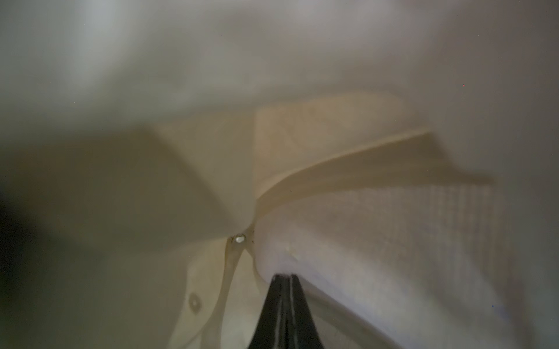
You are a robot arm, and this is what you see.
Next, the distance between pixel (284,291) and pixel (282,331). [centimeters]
approx 1.7 cm
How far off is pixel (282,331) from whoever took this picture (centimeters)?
I'd say 6.4 cm.
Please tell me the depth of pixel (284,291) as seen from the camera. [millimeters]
81 mm.
